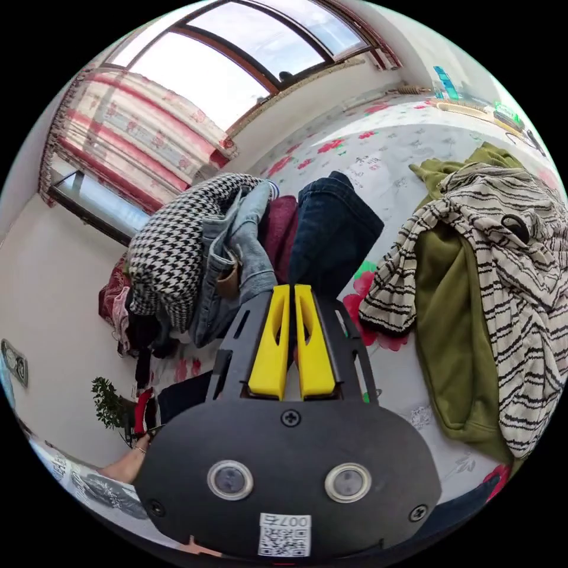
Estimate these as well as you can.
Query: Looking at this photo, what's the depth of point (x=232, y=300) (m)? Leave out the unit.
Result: 0.192
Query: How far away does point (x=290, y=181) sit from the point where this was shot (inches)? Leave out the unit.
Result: 23.0
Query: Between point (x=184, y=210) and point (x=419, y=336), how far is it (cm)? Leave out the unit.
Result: 32.1
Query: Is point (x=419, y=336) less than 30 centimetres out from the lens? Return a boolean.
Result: true
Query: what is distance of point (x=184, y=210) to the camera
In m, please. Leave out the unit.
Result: 0.166
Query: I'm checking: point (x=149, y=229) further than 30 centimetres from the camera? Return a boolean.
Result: false
